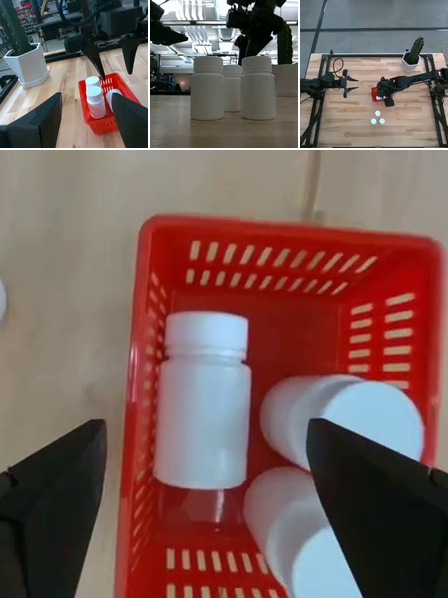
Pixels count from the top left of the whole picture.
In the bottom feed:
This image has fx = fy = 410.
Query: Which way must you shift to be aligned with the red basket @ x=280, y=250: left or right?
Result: Right
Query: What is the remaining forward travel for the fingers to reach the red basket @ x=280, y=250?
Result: 6.9cm
